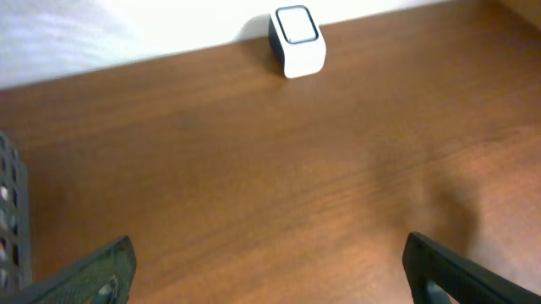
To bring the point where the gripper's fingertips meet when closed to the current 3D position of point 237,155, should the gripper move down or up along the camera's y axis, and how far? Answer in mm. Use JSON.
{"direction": "up", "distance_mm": 28}

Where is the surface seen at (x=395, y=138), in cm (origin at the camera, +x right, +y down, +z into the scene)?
(23.3, -2.7, 51.4)

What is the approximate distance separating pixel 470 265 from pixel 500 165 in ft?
1.897

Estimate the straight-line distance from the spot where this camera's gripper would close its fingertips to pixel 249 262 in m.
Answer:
0.307

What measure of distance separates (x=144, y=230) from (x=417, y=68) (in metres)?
0.642

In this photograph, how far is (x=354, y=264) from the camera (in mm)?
389

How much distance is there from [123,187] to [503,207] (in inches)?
24.45

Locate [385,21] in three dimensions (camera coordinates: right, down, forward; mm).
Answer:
(300, -342, 710)

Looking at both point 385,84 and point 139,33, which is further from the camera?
point 385,84

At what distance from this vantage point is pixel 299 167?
18.18 inches

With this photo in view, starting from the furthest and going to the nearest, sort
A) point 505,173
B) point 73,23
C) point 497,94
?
point 497,94
point 505,173
point 73,23

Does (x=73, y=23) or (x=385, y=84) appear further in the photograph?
(x=385, y=84)

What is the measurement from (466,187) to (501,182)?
74mm

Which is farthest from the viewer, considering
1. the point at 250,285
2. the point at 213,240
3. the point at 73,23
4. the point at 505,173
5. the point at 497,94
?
the point at 497,94

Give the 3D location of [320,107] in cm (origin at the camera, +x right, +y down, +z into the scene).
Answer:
(9.7, -8.7, 53.4)

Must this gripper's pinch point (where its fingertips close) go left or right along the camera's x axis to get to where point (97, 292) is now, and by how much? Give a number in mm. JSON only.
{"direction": "left", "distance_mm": 48}

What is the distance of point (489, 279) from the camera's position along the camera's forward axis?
0.206ft

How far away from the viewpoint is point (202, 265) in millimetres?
369

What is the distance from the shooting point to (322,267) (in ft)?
1.258

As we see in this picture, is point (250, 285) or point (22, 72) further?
point (22, 72)

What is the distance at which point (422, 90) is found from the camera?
58.8 centimetres

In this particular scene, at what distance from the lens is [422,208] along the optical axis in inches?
17.50

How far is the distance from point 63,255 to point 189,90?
32.6 centimetres

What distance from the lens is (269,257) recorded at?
1.256 feet

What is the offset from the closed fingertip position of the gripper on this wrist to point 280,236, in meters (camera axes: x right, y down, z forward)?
(0.014, 0.088, 0.304)

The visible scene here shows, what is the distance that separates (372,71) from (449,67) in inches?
7.89

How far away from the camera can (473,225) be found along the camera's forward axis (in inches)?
17.28
